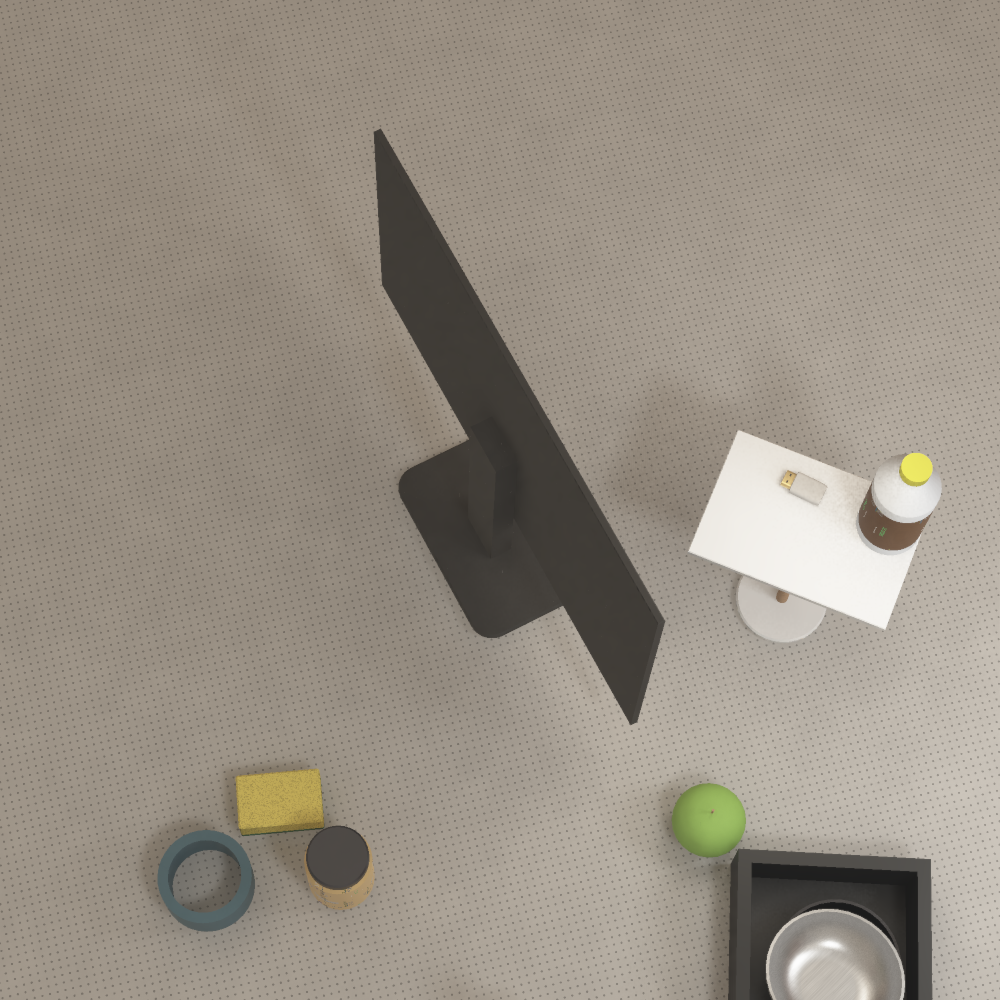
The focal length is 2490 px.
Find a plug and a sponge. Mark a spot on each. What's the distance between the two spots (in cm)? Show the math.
Plug: at (804, 487), depth ≈ 253.8 cm
Sponge: at (279, 802), depth ≈ 263.0 cm
Difference in the image plane ≈ 63.6 cm
Depth difference = 263.0 - 253.8 = 9.2 cm
Distance = sqrt(difference in the image plane^2 + depth difference^2) = sqrt(63.6^2 + 9.2^2) = 64.3 cm
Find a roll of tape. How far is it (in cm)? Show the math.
Position in the image: (190, 848)
Edge pixels: (184, 835), (228, 925)
Apparent size = sqrt((228 - 184)^2 + (925 - 835)^2) = 100 px
Physical size ≈ 10.4 cm
Distance = focal length * physical size / apparent size = 2490 * 10.4 / 100 = 259.0 cm
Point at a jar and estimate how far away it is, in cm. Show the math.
Position in the image: (339, 867)
Edge pixels: (307, 875), (372, 859)
Apparent size = sqrt((372 - 307)^2 + (875 - 859)^2) = 67 px
Physical size ≈ 6.8 cm
Distance = focal length * physical size / apparent size = 2490 * 6.8 / 67 = 252.7 cm
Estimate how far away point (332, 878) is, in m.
2.530
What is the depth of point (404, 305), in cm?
269.8
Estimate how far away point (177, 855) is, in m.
2.605
